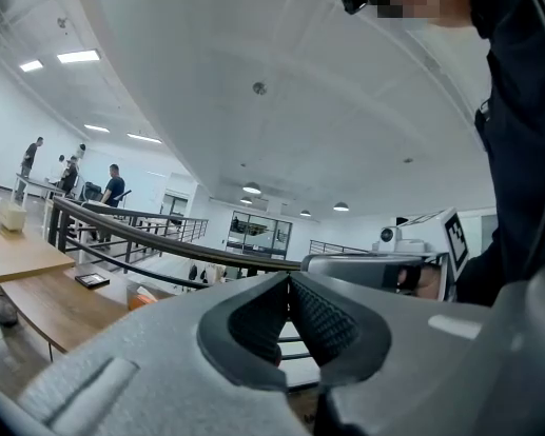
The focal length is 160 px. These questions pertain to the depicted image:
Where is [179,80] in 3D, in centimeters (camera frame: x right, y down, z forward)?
(-133.7, -181.0, 155.4)

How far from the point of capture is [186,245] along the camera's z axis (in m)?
0.951

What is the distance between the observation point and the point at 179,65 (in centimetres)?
135.7

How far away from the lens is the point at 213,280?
7.997 m

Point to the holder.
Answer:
[143, 296]

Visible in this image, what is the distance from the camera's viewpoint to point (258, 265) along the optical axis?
3.430 ft

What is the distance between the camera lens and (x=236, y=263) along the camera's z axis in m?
1.020

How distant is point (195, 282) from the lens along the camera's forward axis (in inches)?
38.67

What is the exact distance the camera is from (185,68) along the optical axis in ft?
4.857

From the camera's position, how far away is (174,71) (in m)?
1.339

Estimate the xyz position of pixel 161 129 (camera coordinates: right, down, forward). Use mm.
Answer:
(-1627, -1212, 1848)
